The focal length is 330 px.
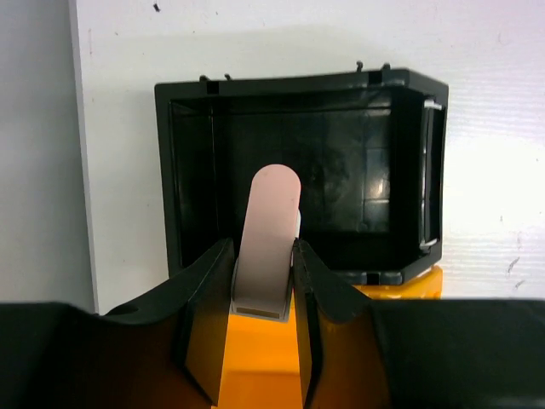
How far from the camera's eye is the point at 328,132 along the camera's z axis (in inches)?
10.03

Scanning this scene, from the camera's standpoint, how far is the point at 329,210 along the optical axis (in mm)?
264

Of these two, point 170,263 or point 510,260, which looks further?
point 510,260

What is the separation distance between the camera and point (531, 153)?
0.24 metres

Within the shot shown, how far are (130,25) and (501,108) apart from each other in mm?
289

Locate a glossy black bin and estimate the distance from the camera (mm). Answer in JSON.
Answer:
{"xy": [183, 170], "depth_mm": 204}

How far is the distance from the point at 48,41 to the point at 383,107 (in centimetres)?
32.5

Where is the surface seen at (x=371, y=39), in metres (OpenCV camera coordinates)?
(0.071, -0.122, 0.244)

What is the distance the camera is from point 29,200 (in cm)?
31.2

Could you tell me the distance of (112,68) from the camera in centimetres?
26.7

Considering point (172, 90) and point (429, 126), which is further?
point (429, 126)

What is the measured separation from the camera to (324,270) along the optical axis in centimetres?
10.3

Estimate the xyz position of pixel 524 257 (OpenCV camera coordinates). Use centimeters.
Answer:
(19.2, 4.1, 25.5)

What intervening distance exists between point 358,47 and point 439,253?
0.16m

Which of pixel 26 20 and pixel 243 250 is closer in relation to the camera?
pixel 243 250

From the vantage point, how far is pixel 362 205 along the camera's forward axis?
0.854 ft

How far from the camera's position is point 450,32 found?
0.24 meters

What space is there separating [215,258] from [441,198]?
171mm
